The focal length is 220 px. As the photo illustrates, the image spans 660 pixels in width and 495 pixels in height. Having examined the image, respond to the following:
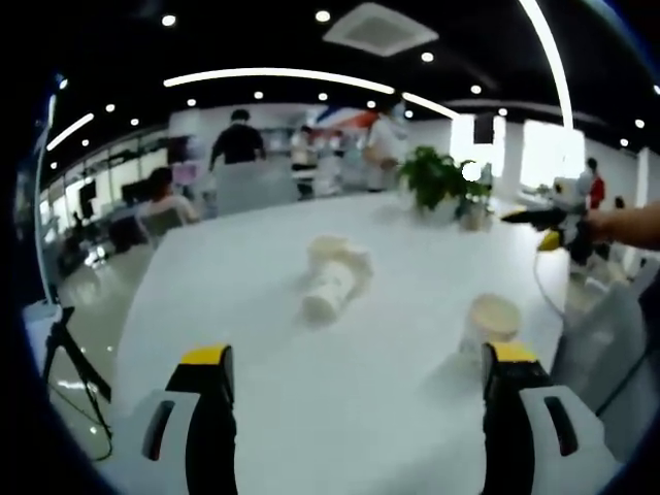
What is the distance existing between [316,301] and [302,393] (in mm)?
137

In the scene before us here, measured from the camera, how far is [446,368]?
243 mm

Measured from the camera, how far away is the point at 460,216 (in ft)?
2.766

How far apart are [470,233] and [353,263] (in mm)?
573

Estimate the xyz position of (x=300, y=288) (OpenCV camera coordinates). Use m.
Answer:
(-0.103, 0.067, 0.418)

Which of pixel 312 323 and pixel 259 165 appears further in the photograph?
pixel 259 165

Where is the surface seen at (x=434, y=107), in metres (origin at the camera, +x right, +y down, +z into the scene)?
(1.975, -3.538, 4.214)

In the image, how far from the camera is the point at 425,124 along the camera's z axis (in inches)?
209.85

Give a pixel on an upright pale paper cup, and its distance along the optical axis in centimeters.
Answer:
(492,322), 20.4 centimeters

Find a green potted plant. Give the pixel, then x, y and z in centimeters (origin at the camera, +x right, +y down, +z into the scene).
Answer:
(433, 182), at (29.6, -26.3, 74.3)

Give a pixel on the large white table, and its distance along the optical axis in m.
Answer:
(258, 289), 0.408 m

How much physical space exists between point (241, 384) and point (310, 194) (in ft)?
8.906

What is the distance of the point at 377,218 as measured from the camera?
0.872 meters

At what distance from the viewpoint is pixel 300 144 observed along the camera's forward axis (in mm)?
3642

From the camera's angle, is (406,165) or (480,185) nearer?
(480,185)

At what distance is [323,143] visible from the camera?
4.809 m

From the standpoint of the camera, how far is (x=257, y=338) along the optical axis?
288 millimetres

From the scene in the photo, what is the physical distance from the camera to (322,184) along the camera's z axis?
2.696 m

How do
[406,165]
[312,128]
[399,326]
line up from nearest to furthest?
[399,326], [406,165], [312,128]

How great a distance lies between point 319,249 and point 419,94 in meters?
5.482
